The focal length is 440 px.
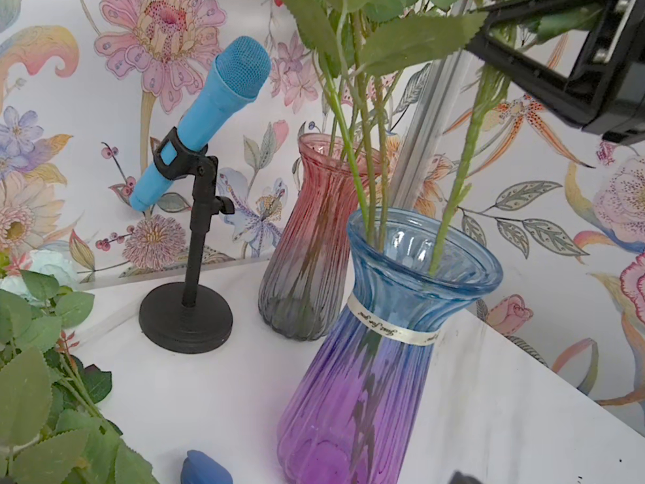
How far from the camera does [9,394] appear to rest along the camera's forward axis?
0.258 metres

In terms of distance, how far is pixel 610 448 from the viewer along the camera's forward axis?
0.554m

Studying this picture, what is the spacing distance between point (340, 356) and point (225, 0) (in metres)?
0.396

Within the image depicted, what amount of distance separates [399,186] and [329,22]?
0.657 metres

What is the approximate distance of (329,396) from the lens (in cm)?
33.6

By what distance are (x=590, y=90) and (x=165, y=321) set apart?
0.407 metres

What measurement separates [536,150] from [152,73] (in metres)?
0.554

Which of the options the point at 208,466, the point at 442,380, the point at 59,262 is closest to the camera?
the point at 208,466

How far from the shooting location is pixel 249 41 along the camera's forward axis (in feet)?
1.234

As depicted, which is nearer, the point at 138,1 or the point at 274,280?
the point at 138,1

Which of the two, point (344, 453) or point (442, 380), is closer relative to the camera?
point (344, 453)

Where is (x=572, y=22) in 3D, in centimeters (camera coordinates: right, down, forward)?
(11.9, -10.1, 25.0)

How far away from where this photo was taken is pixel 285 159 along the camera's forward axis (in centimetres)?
66.5

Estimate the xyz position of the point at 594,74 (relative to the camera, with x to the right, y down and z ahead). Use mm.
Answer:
(120, -71, 234)

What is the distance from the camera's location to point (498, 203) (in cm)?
76.6

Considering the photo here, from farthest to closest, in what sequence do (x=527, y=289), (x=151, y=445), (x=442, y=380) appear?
1. (x=527, y=289)
2. (x=442, y=380)
3. (x=151, y=445)

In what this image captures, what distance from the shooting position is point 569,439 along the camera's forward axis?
1.785ft

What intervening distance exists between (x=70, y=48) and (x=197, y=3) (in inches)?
5.81

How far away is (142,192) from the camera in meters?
0.471

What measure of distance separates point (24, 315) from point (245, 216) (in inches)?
14.65

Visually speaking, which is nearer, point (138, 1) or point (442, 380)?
point (138, 1)

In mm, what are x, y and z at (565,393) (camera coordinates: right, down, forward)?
(294, 179, 619)

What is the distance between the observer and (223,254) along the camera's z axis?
669 millimetres
